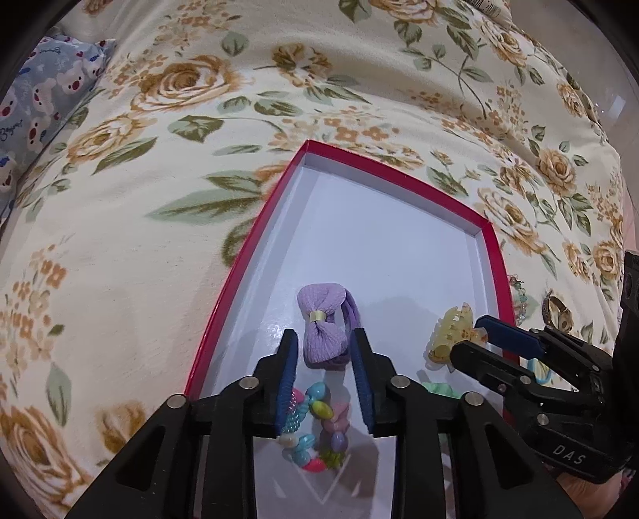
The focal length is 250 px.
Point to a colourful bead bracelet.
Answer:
[316,431]

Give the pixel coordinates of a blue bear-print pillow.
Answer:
[44,100]

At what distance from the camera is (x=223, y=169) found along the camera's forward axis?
197 millimetres

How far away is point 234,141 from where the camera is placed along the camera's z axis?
23.7 cm

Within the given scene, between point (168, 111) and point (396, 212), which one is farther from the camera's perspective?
point (168, 111)

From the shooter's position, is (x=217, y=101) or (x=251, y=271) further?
(x=217, y=101)

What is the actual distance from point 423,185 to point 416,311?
0.124m

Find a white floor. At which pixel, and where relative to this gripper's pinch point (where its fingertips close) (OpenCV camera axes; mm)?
(399, 248), offset (63, -56, 66)

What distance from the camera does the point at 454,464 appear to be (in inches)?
2.03

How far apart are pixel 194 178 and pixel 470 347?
24.3 centimetres

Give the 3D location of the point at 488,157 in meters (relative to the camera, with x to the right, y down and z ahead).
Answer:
(0.313, -0.220, 0.354)

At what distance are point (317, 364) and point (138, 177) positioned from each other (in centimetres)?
24.5

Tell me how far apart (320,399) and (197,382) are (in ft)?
0.215

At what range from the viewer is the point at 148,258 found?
0.143 metres

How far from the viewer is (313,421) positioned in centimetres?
11.6

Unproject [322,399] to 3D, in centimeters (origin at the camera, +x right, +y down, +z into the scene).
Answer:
(-0.1, 7.0, 12.4)

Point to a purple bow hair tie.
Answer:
[324,327]

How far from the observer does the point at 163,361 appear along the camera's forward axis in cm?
11.5

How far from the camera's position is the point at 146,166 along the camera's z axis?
0.194 metres

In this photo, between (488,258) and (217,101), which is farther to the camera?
(217,101)

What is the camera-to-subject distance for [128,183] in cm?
17.9
